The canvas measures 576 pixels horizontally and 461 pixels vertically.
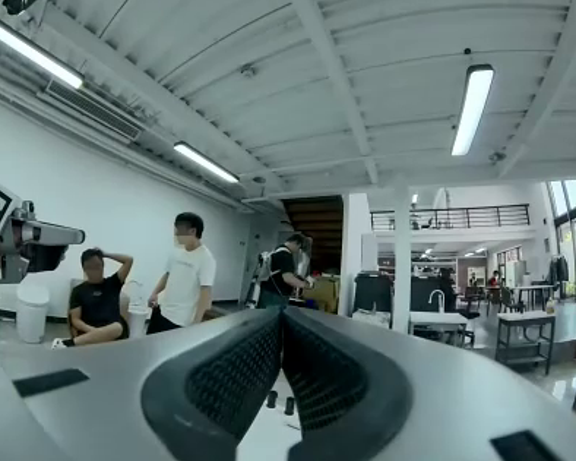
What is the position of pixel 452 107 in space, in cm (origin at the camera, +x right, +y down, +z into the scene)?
(158.7, -112.0, 161.9)

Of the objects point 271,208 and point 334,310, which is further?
point 271,208

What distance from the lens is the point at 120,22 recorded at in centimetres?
102.7

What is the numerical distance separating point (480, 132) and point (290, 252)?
8.751 ft

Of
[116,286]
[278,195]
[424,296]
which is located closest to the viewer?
[116,286]

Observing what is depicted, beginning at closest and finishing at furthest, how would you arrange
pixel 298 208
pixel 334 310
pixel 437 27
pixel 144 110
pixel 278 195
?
pixel 437 27
pixel 144 110
pixel 334 310
pixel 278 195
pixel 298 208

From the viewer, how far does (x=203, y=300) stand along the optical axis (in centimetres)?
160.7

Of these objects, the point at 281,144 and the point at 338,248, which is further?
the point at 338,248

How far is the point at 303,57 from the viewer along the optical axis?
1.410m

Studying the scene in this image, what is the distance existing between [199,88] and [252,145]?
108.9cm

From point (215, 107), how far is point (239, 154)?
32.20 inches

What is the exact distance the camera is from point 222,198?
408.1 centimetres

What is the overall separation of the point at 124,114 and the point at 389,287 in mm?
4126

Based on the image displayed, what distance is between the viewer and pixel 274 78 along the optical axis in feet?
5.425

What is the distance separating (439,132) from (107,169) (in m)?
4.289

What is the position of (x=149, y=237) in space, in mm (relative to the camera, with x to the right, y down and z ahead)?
(-2170, 161, 3153)

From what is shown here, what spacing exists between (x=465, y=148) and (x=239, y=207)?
3916 mm

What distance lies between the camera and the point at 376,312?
273.4 cm

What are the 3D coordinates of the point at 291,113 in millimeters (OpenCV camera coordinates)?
(42, -1214, 2094)

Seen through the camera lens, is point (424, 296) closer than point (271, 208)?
Yes

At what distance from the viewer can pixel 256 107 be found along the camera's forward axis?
206.0cm

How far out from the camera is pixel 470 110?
4.144 feet

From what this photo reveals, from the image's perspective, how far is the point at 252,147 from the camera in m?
2.850
